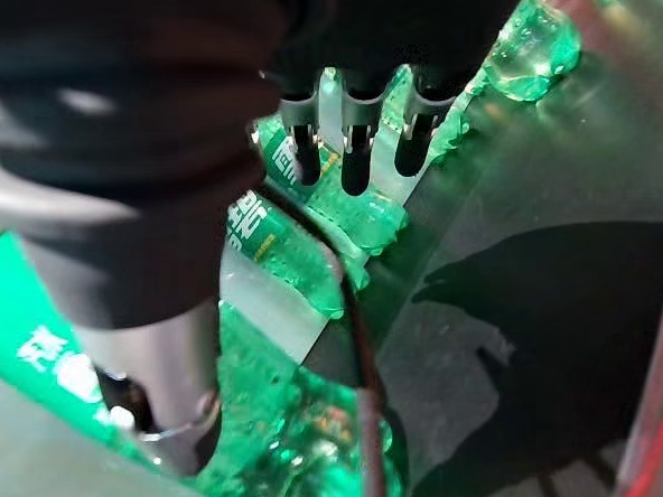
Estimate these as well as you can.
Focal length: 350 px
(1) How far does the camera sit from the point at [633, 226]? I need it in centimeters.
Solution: 13.0 cm
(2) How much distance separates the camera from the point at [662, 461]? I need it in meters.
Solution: 0.082 m
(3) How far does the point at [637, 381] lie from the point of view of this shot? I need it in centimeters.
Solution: 9.6 cm
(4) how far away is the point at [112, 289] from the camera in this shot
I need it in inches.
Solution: 2.3 in
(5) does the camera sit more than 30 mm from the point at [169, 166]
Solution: yes
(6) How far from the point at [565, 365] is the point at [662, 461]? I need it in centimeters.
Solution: 3.4 cm
